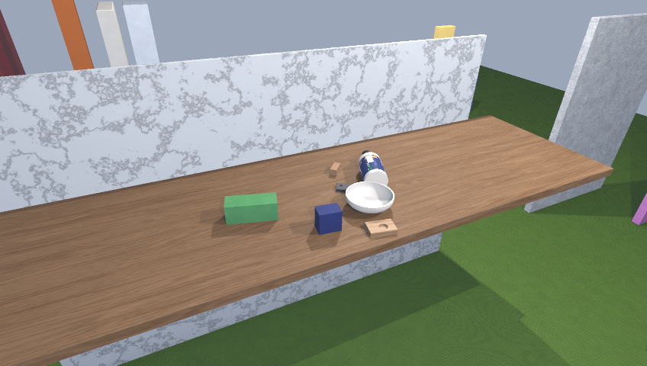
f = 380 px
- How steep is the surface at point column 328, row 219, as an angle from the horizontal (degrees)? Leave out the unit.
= 90
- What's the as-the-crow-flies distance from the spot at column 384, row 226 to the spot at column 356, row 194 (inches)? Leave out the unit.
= 5.9
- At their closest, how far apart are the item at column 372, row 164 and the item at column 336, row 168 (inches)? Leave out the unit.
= 2.3
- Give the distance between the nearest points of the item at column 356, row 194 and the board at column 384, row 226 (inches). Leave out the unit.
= 0.9
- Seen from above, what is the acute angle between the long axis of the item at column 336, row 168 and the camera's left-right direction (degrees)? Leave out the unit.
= 74
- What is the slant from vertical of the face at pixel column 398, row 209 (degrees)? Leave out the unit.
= 90
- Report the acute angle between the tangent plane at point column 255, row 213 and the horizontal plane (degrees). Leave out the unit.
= 90
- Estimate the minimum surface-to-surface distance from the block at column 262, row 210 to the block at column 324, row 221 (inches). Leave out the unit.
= 3.8
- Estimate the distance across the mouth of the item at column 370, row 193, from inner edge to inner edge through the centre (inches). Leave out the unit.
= 4.9
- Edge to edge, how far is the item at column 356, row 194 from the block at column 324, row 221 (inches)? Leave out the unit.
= 2.0
